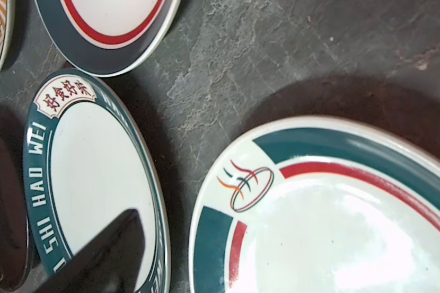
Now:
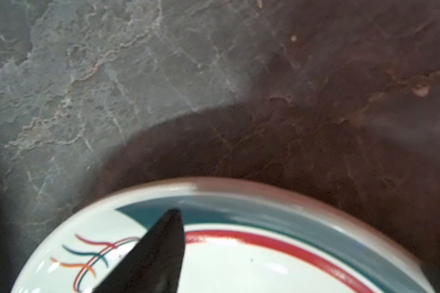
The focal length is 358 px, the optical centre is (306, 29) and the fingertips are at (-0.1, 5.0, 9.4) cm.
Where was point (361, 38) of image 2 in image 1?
[374, 32]
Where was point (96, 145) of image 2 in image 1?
[225, 125]
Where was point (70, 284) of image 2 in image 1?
[228, 202]
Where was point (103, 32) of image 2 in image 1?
[225, 50]
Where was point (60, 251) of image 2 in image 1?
[222, 173]
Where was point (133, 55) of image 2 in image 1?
[241, 63]
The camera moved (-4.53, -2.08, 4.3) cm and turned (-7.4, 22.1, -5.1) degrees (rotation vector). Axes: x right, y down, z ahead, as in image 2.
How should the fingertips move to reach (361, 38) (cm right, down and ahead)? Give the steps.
Match in image 1: (374, 32)
Lens distortion: small
With the camera's turn undone = (374, 32) rotated by (7.4, -22.1, 5.1) degrees = (236, -15)
Parallax in x = 236 − 361 = -125 px
Pixels from centre = 236 − 306 = -70 px
Depth = (focal length × move right − pixels from centre × move ahead) / parallax = (358 × (-4.53) − (-70) × 4.3) / (-125) = (-1621.74 − (-301)) / (-125) = -1320.74 / (-125) = 10.6 cm
Right of the camera = (x − centre x) × depth / focal length = (361 − 306) × 10.6 / 358 = 1.6 cm
Down from the camera = (y − centre y) × depth / focal length = (38 − 29) × 10.6 / 358 = 0.3 cm
From the fingertips = (right, down, depth) − fingertips = (1.6, 0.3, 10.6) − (-0.1, 5.0, 9.4) = (1.7, -4.7, 1.2) cm
Is that point where the fingertips would close? no
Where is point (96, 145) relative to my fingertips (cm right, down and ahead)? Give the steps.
Match in image 1: (225, 125)
Lens distortion: small
With the camera's turn undone = (225, 125) rotated by (7.4, -22.1, 5.1) degrees = (54, 74)
Parallax in y = 74 − 145 = -71 px
Pixels from centre = 74 − 29 = 45 px
Depth = (focal length × move down − pixels from centre × move ahead) / parallax = (358 × (-2.08) − 45 × 4.3) / (-71) = (-744.64 − 193.5) / (-71) = -938.14 / (-71) = 13.2 cm
Right of the camera ≈ -7.8 cm
Down from the camera ≈ 4.0 cm
From the fingertips = (right, down, depth) − fingertips = (-7.8, 4.0, 13.2) − (-0.1, 5.0, 9.4) = (-7.7, -1.0, 3.8) cm
Is that point where the fingertips would close? no
